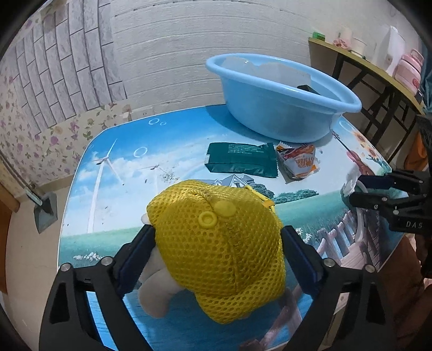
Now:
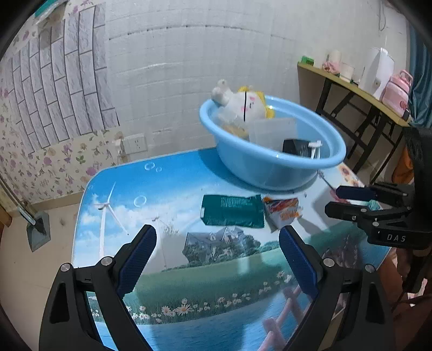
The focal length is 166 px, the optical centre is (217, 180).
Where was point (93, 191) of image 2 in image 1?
[93, 149]
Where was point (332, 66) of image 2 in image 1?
[344, 42]
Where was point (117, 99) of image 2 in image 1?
[124, 72]
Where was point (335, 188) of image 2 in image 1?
[351, 151]
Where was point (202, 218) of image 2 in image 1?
[206, 164]
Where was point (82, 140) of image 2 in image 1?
[89, 115]
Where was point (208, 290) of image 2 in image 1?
hidden
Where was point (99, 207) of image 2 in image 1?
[98, 162]
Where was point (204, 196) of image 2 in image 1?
[210, 144]
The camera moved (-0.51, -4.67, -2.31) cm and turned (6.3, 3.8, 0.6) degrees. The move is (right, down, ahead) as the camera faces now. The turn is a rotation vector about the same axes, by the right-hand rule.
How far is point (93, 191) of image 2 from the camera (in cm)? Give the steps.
Same point in image 1: (93, 149)
Lens distortion: too large to triangulate
Estimated depth ≈ 23.8 cm
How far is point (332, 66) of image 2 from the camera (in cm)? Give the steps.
Same point in image 1: (344, 42)
Lens distortion: too large to triangulate
Estimated depth ≈ 51.2 cm
